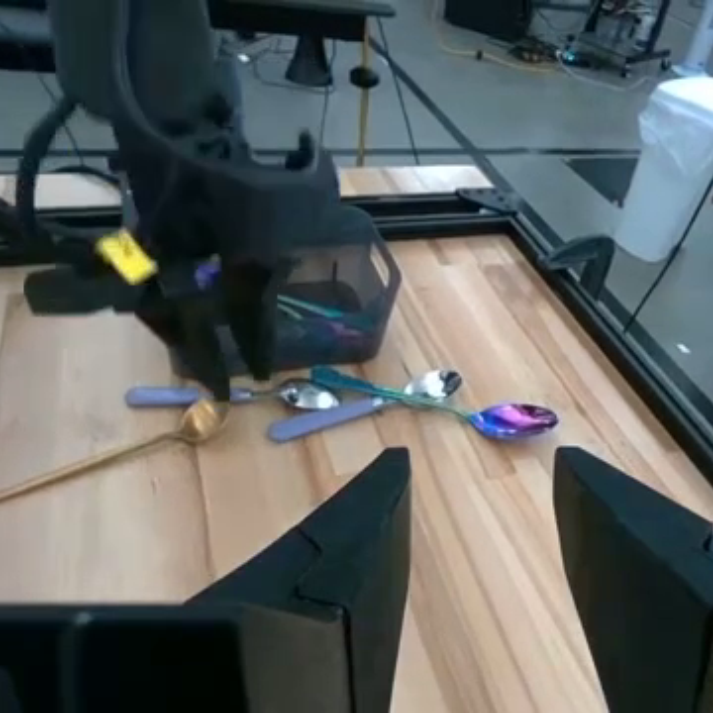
How far would the fingers have to move in a straight line to touch the thin handle at (76, 468) (centimetres)? Answer in a sentence.
Answer:
The thin handle at (76, 468) sits 42.8 centimetres from the gripper's fingertips.
For alignment with the lilac handle at (313, 422), what lateral step should the arm take (centimetres)? Answer in a sentence.
Answer:
Compared with the fingertips, the lilac handle at (313, 422) sits off to the side by 10.5 centimetres to the left.
Need to know: does aligning with the gold spoon at (204, 416) require a leftward move of the jaws? Yes or no?
Answer:
Yes.
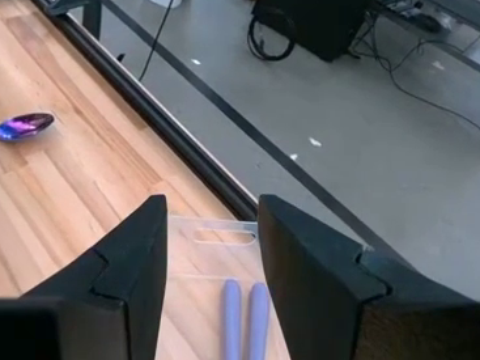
How far would the fingers have to move in a straight line to touch the iridescent spoon at (26, 126) (centimetres)? Answer in a sentence.
Answer:
The iridescent spoon at (26, 126) sits 40.9 centimetres from the gripper's fingertips.
